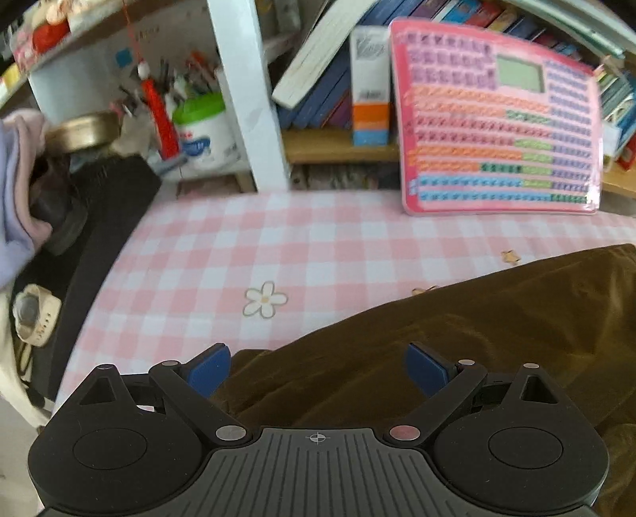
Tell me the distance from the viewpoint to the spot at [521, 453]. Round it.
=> around 2 inches
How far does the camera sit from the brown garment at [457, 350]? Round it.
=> around 8 inches
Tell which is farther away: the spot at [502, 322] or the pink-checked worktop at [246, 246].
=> the pink-checked worktop at [246, 246]
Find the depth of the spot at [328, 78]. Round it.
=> around 12 inches
